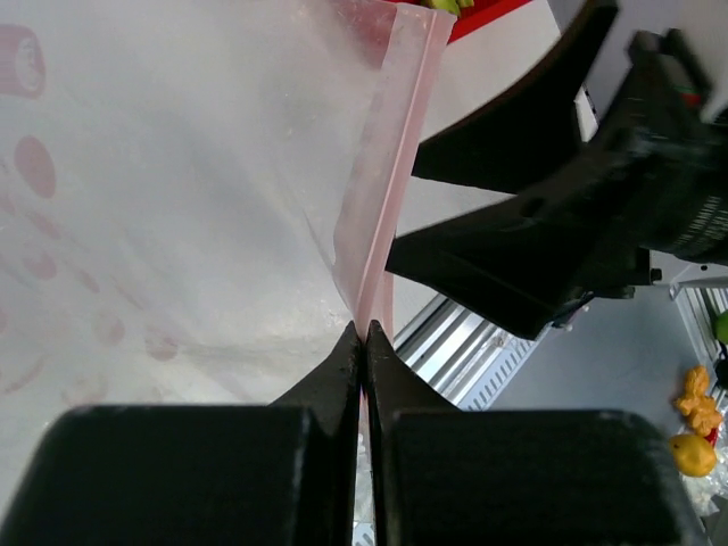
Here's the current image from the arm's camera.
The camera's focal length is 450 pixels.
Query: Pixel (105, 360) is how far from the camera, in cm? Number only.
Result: 33.0
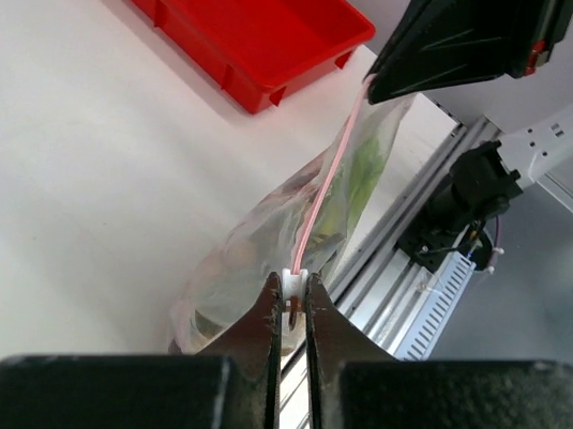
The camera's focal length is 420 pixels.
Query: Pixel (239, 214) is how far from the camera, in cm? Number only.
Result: 53.7
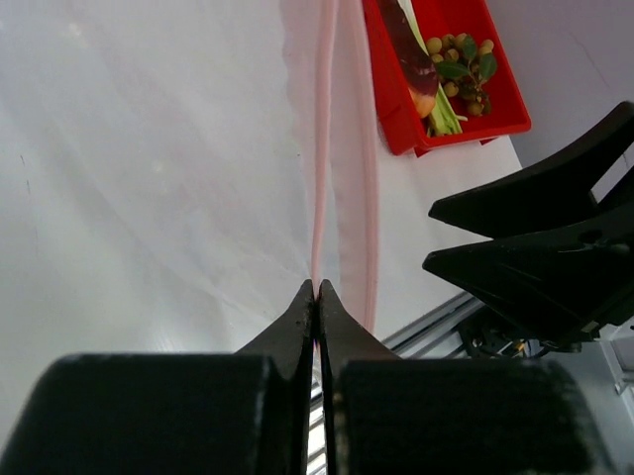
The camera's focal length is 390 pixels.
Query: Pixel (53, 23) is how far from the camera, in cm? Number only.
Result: 39.5
